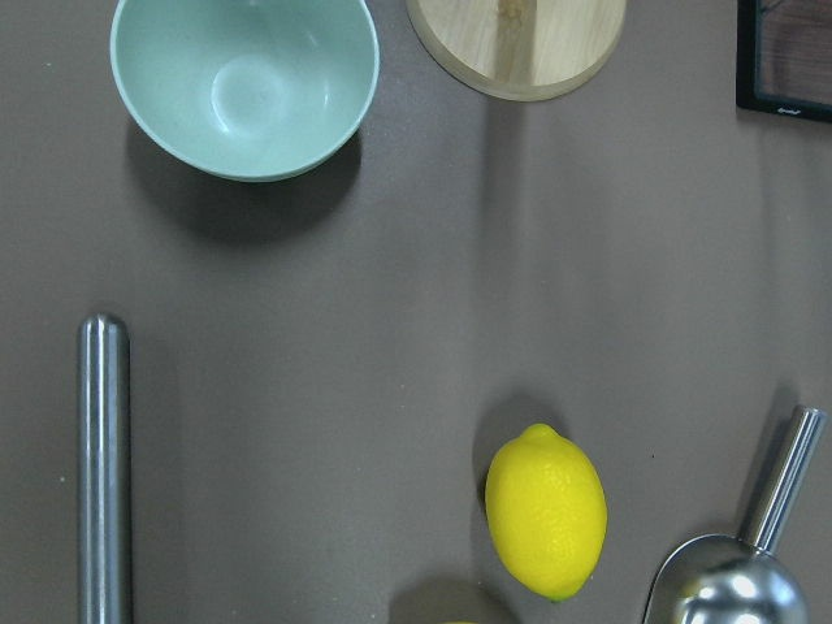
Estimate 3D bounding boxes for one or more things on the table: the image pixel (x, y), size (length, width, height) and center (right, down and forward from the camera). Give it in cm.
yellow lemon: [546, 508]; [7.9, 6.2, 6.2]; [6.6, 10.6, 33.5] cm
metal rod: [766, 523]; [9.1, 1.9, 2.6]; [22.8, 10.4, 37.9] cm

